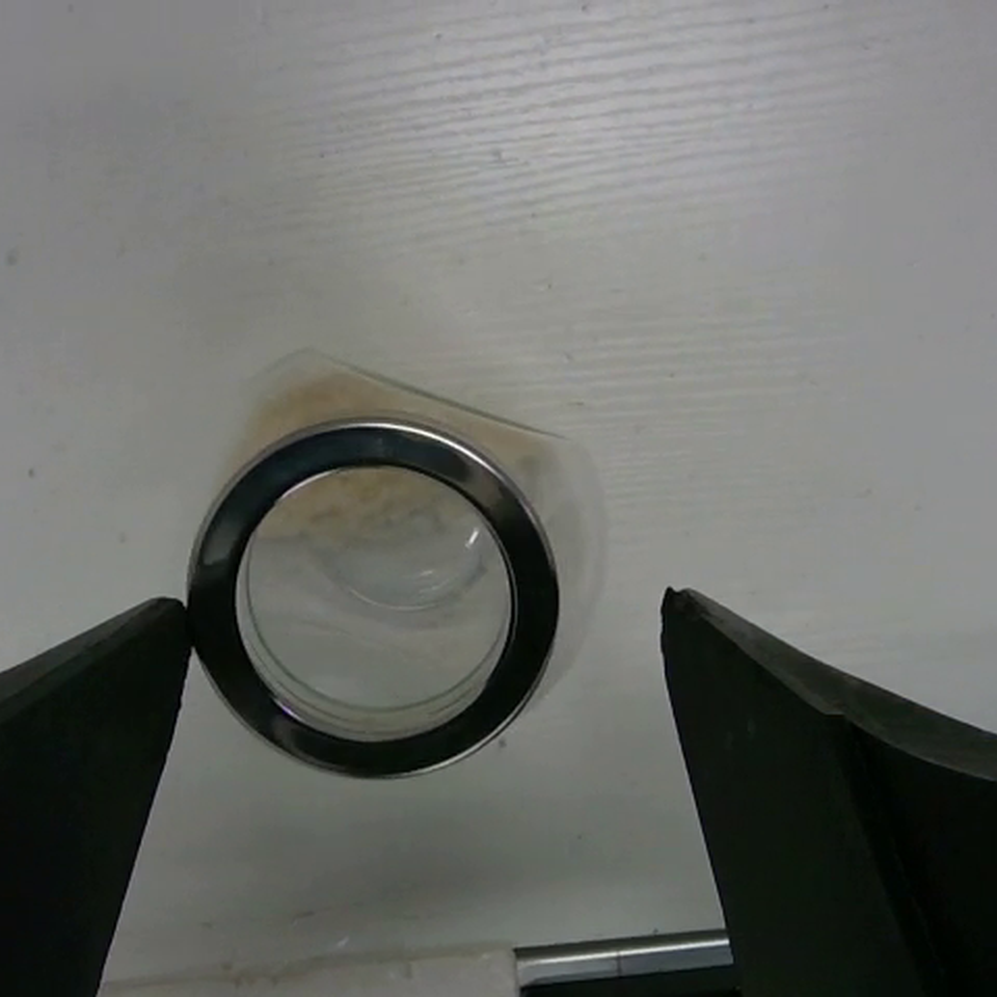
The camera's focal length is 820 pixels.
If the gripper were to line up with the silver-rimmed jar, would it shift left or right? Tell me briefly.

The silver-rimmed jar? left.

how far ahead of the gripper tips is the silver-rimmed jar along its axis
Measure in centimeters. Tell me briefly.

Around 6.7 centimeters to go.

